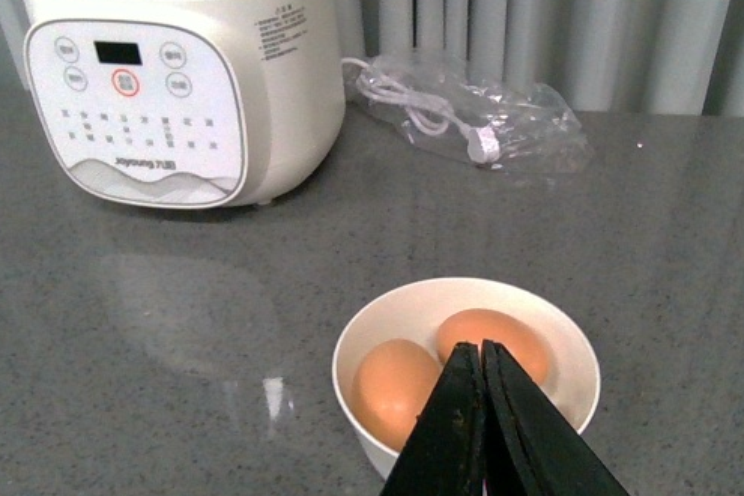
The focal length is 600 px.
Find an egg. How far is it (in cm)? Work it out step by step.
Pixel: (477, 323)
Opposite edges: (439, 328), (547, 354)
Span in the image = √((547 − 439)² + (354 − 328)²) = 111 px
Actual span ≈ 5.5 cm
Depth = focal length × actual span ÷ span in the image = 600 × 5.5 ÷ 111 = 29.7 cm
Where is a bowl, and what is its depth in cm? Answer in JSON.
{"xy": [409, 311], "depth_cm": 31.0}
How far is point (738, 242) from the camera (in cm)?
44.0
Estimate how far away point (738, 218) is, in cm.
47.0
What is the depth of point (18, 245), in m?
0.428
